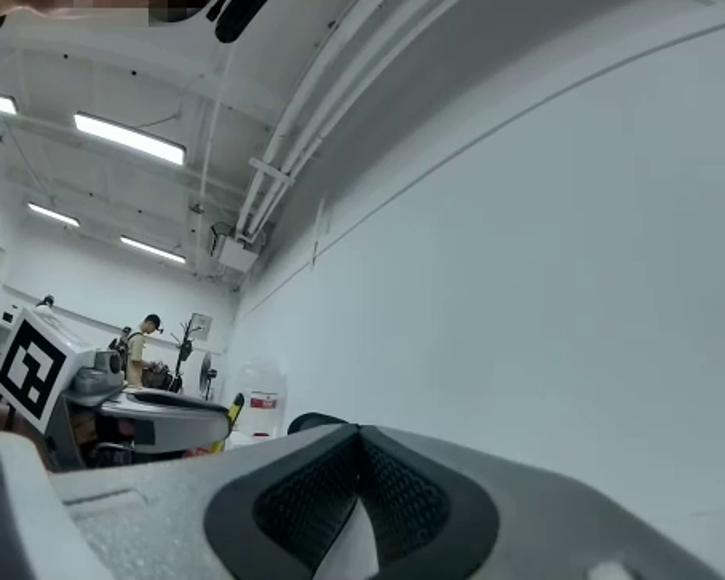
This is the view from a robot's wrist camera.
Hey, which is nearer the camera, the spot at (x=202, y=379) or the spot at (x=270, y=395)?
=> The spot at (x=270, y=395).
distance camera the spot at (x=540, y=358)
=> 0.43 m.
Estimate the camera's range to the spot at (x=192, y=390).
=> 3.99 m.
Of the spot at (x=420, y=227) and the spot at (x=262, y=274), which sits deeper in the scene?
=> The spot at (x=262, y=274).
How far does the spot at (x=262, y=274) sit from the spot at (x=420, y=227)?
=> 2.92 m.
